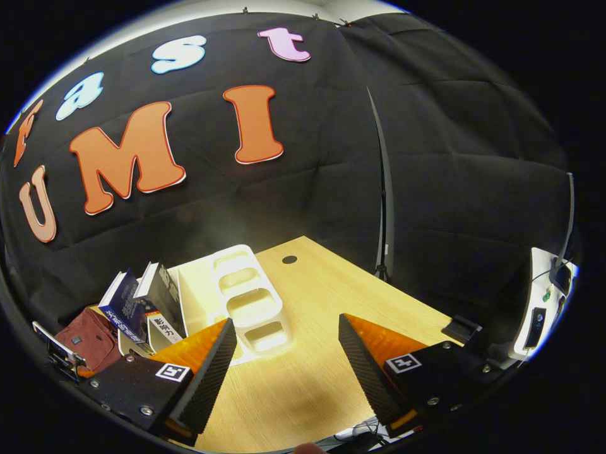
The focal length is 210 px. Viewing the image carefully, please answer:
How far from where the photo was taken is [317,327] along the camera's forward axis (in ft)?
1.324

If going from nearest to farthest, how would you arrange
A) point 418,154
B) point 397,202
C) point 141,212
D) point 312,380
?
point 312,380, point 141,212, point 418,154, point 397,202

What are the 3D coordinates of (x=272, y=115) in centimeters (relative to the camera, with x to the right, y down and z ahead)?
(-8.6, -40.7, 55.6)

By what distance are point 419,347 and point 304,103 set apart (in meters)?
0.761

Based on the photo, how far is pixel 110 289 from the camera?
0.718 feet

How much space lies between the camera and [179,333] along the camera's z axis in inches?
10.85

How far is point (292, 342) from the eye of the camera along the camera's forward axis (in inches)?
14.57

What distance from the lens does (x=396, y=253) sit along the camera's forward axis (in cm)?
91.1

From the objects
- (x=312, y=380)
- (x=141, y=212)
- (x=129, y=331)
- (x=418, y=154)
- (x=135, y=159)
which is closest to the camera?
(x=129, y=331)

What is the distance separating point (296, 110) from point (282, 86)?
11.4 centimetres

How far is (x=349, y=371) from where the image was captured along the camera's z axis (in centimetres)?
27.5

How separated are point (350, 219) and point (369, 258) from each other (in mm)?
327

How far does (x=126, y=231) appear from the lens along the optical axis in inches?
17.51

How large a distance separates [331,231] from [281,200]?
29.7 cm

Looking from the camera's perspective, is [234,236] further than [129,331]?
Yes

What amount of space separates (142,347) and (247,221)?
54.8 centimetres

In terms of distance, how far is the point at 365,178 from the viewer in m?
0.852

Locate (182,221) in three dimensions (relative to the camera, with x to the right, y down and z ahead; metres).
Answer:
(-0.370, -0.024, 0.548)

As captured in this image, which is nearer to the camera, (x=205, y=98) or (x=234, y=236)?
(x=205, y=98)

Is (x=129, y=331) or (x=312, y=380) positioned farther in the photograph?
(x=312, y=380)

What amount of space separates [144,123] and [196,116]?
0.157 metres

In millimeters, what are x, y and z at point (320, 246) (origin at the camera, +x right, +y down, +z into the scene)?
(67, 86, 770)

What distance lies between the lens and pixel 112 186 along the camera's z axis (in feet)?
1.230
